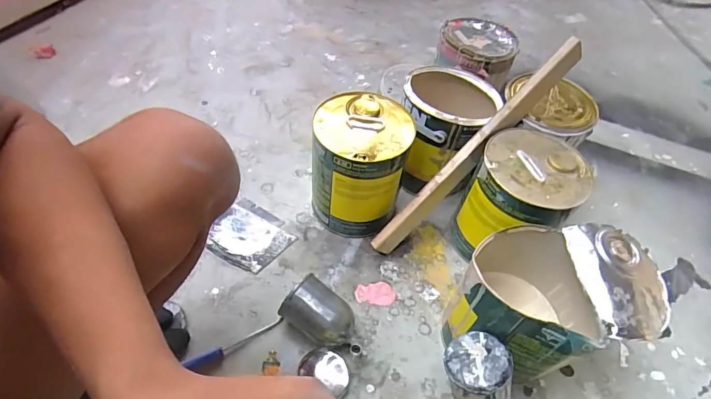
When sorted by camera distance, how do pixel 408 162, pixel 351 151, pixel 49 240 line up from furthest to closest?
pixel 408 162 > pixel 351 151 > pixel 49 240

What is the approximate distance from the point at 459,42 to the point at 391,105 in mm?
282

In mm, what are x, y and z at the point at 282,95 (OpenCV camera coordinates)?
(-183, -259, 998)

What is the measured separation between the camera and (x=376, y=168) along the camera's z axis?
1.982 ft

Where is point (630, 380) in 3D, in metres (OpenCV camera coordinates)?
(0.434, 0.286, 0.632)

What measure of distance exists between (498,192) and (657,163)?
24.45 inches

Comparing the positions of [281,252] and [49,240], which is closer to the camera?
[49,240]

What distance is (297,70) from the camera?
107.7 centimetres

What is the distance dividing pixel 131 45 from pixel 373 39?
2.239 ft

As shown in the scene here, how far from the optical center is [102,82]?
0.995 metres

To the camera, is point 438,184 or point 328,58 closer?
point 438,184

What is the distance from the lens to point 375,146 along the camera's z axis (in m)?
0.620

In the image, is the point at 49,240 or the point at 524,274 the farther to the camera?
the point at 524,274

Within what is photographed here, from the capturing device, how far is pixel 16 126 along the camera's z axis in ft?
0.913

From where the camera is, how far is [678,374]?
0.645m

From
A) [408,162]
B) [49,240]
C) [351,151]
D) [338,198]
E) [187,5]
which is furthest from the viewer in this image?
[187,5]

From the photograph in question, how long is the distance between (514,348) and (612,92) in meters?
0.922

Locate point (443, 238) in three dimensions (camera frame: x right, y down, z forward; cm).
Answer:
(16.8, 7.4, 76.5)

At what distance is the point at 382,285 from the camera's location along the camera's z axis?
27.36 inches

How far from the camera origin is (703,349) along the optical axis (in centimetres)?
67.2

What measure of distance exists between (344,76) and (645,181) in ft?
2.493

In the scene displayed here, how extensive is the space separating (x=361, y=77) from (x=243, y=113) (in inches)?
13.25

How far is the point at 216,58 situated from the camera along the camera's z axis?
1.068 meters
